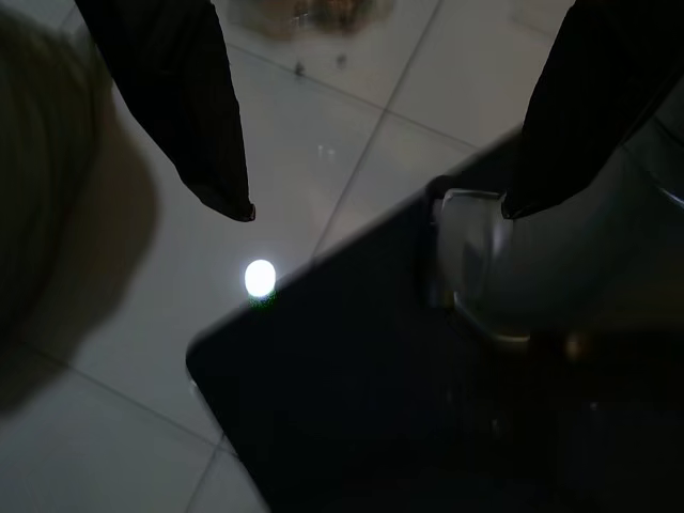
So how far away from us is the pale glossy tiled floor at <353, 140> in this picture? I need it in centimeters. -> 69.2cm.
So how far away from us is the spot at pixel <83, 376> in this picture? I need it in centimeters. -> 67.3cm.
So how far away from us is the spot at pixel <384, 131> in this picture? I need it in centimeters. -> 69.1cm.
